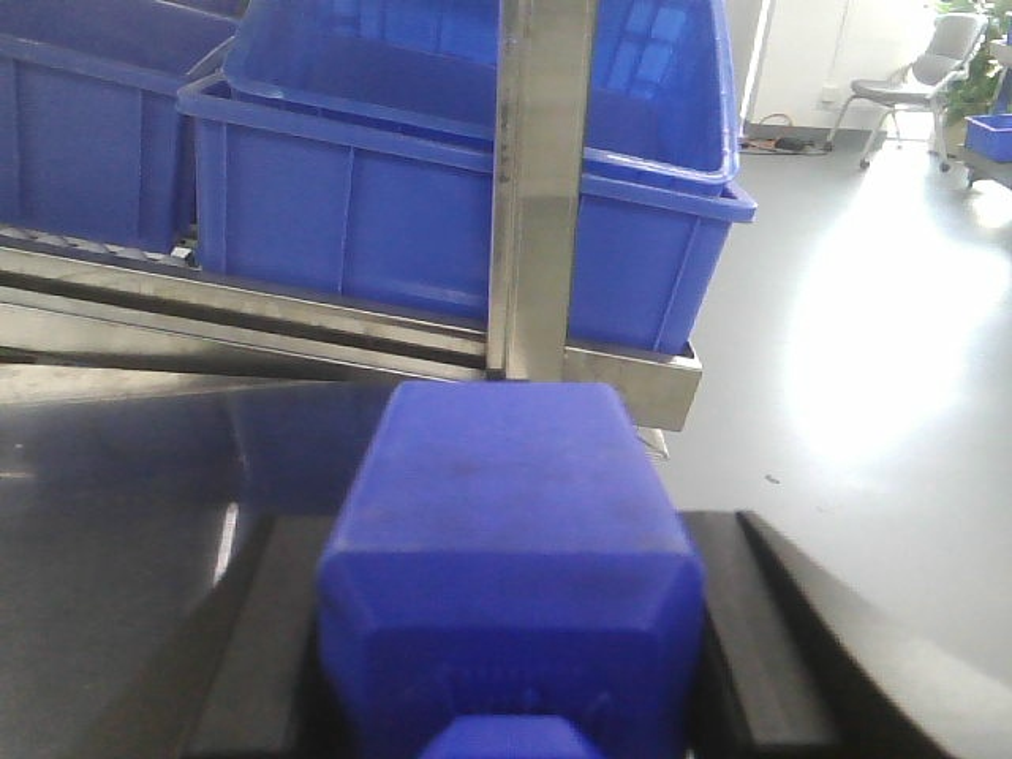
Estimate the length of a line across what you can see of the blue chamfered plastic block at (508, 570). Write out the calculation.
True size ≈ 3.9 cm
Endpoints: (320, 570), (701, 570)
Size in the image = 701 - 320 = 381 px
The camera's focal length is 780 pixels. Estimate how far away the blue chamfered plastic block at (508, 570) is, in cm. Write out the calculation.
Depth = focal length · true size / size in the image = 780 · 3.9 / 381 = 8.0 cm
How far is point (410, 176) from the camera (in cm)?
64.4
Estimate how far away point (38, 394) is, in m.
0.590
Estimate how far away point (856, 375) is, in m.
2.130
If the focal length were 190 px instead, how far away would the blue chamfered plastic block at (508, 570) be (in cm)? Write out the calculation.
Depth = focal length · true size / size in the image = 190 · 3.9 / 381 = 1.9 cm
